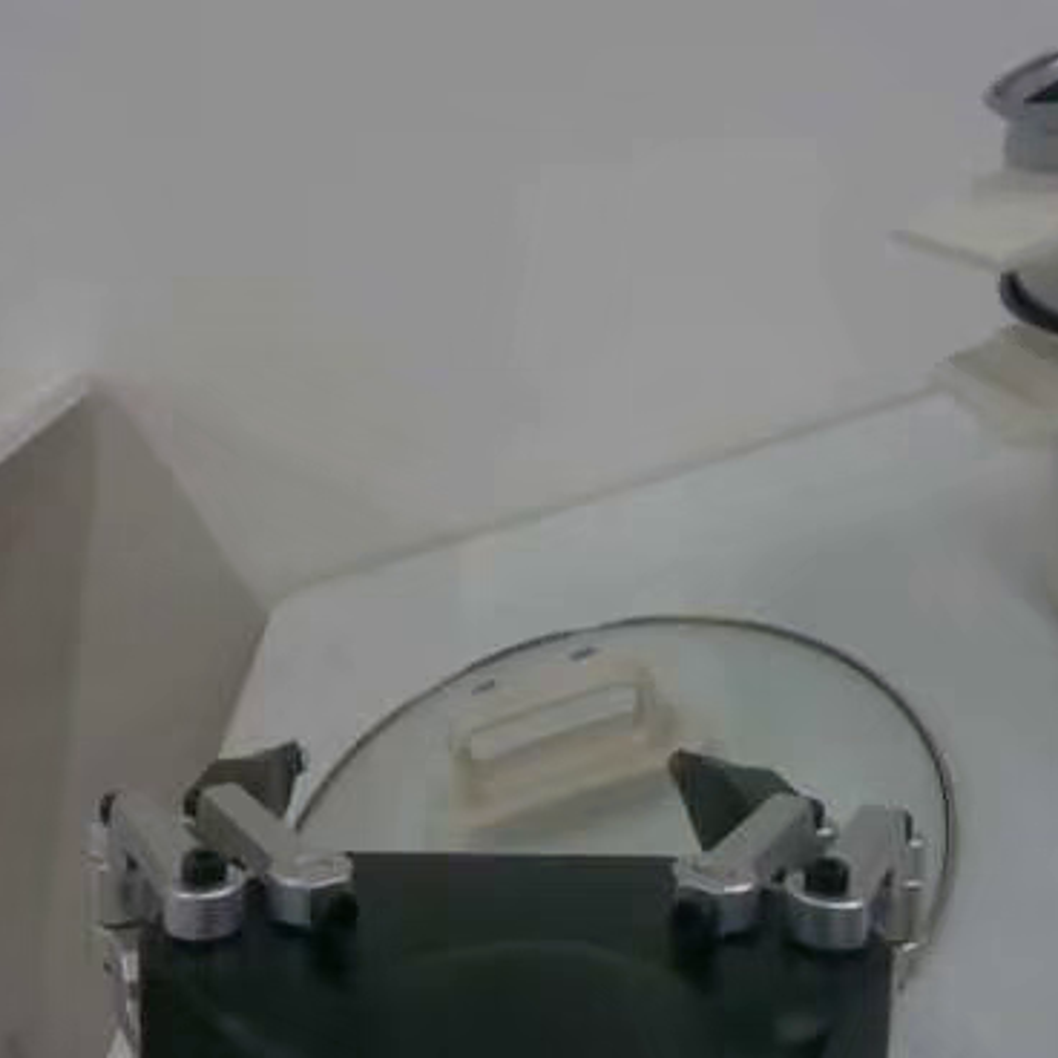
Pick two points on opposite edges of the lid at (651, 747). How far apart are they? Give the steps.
True size ≈ 25.9 cm
Endpoints: (390, 718), (947, 781)
Size in the image = √((947 − 390)² + (781 − 718)²) = 561 px
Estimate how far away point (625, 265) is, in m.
0.61
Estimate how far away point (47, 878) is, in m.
0.80
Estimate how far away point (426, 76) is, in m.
0.57
